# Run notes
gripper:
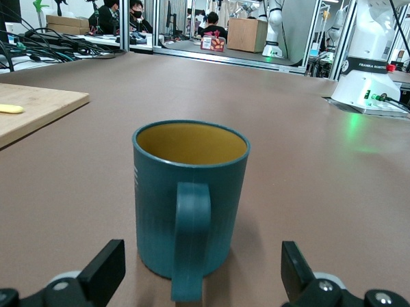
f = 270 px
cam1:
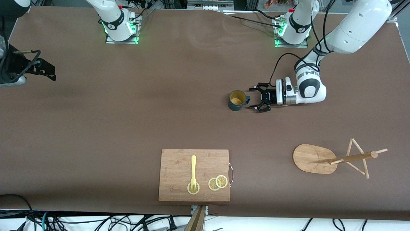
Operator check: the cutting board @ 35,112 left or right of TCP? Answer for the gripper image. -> left
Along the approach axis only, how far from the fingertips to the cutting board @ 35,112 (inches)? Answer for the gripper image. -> approx. 10.0 in
